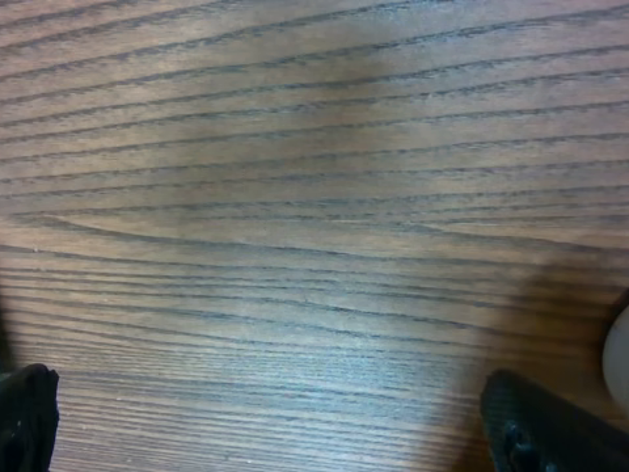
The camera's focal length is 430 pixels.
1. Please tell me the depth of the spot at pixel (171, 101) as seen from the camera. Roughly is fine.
14 centimeters
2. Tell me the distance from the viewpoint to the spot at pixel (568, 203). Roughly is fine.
14 centimeters
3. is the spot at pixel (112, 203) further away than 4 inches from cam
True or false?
True
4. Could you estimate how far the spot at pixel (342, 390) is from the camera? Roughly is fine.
18 centimeters
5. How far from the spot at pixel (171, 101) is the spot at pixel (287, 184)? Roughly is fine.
5 centimeters
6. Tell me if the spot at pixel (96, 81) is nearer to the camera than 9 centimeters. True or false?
False
